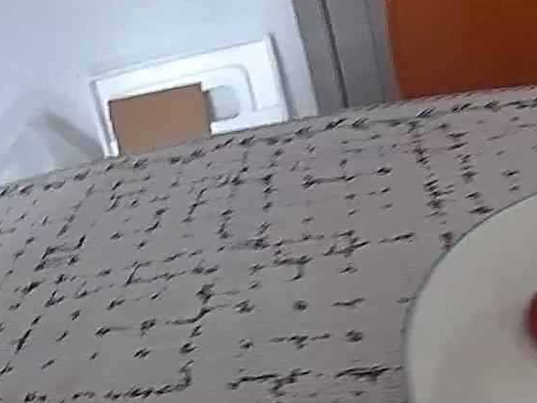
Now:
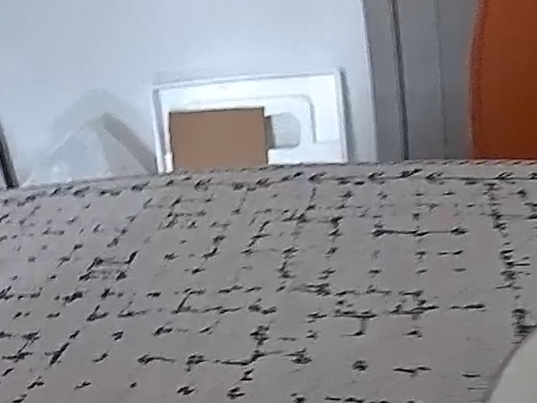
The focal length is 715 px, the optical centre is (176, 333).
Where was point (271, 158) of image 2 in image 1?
[213, 130]
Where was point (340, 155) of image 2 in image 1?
[279, 117]
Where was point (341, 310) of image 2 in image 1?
[279, 259]
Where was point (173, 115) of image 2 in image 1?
[112, 103]
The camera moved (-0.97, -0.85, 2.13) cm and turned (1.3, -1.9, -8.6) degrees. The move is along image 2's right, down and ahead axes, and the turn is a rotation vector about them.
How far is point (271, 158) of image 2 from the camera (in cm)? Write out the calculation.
Match in image 1: (213, 130)
Lens distortion: too large to triangulate
Estimated depth ≈ 171.0 cm
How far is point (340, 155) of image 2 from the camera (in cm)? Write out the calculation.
Match in image 1: (279, 117)
Lens distortion: too large to triangulate
Estimated depth ≈ 165.0 cm
